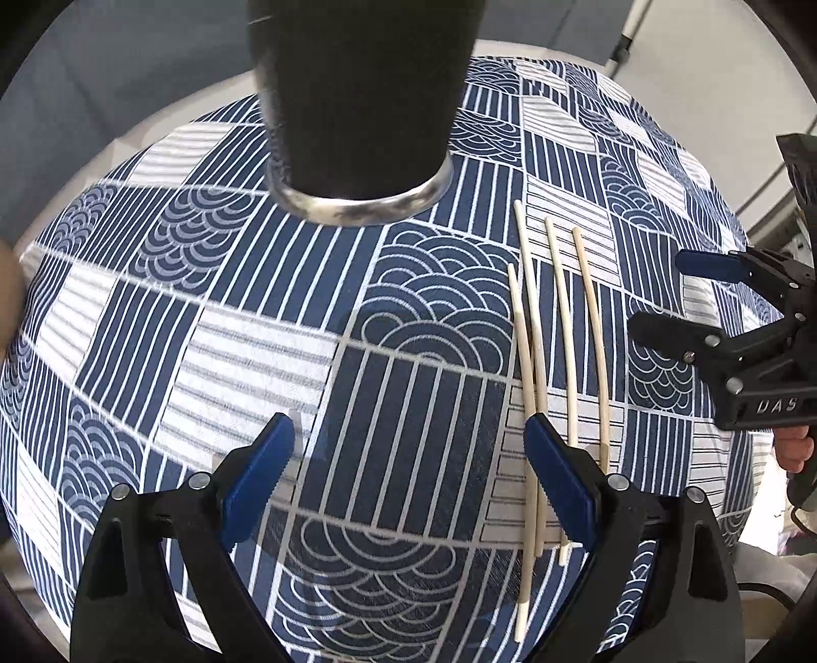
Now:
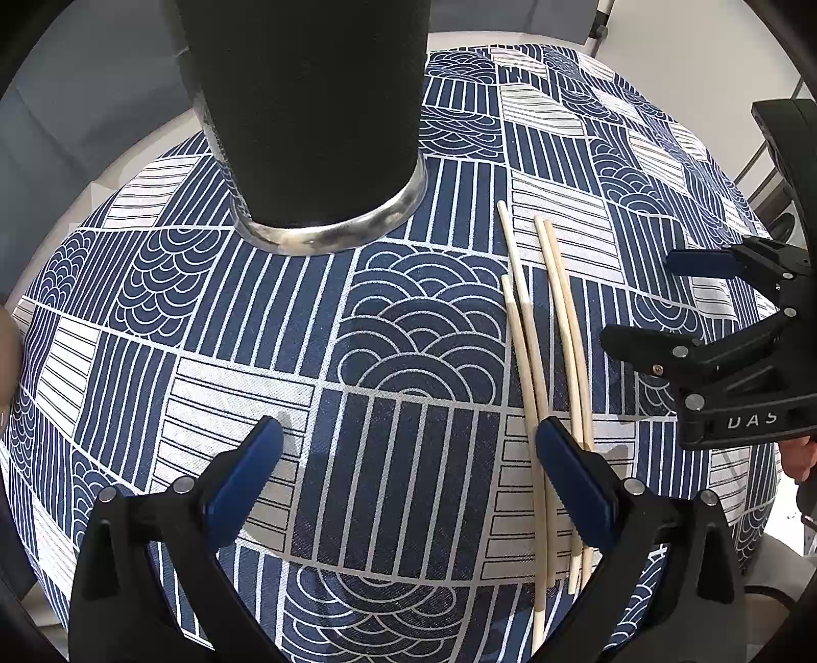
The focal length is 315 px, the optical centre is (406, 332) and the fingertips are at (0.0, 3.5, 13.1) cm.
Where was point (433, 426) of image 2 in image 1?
[446, 388]
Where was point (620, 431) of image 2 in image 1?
[611, 415]
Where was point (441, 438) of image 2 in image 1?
[453, 401]
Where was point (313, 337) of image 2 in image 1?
[341, 298]
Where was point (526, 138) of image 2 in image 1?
[542, 148]
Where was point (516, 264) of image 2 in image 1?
[526, 257]
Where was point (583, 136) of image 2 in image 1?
[595, 152]
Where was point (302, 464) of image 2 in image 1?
[320, 415]
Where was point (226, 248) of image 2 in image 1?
[259, 210]
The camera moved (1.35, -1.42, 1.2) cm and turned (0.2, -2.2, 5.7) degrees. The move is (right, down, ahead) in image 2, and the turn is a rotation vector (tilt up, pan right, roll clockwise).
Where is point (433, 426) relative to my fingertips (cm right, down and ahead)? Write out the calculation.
In image 1: (446, 388)
Lens distortion: small
Corrected for the turn = (446, 388) rotated by (-0.2, 2.2, -5.7) degrees = (464, 385)
Parallax in y = 385 - 426 = -41 px
Pixels from centre = 385 - 332 = 53 px
Depth = (focal length * move down - pixels from centre * move ahead) / parallax = (315 * (-1.42) - 53 * 1.2) / (-41) = (-447.3 - 63.6) / (-41) = -510.9 / (-41) = 12.5 cm
Right of the camera = (x - centre x) * depth / focal length = (433 - 406) * 12.5 / 315 = 1.1 cm
Down from the camera = (y - centre y) * depth / focal length = (426 - 332) * 12.5 / 315 = 3.7 cm
From the fingertips = (right, down, depth) - fingertips = (1.1, 3.7, 12.5) - (0.0, 3.5, 13.1) = (1.1, 0.2, -0.6) cm
Is that point where the fingertips would close? yes
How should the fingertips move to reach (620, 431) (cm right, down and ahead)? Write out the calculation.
In image 1: (611, 415)
Lens distortion: too large to triangulate
Depth by eye ≈ 11.8 cm
Right of the camera ≈ 10.1 cm
Down from the camera ≈ 4.7 cm
From the fingertips = (right, down, depth) - fingertips = (10.1, 4.7, 11.8) - (0.0, 3.5, 13.1) = (10.1, 1.2, -1.3) cm
Is that point where the fingertips would close? no
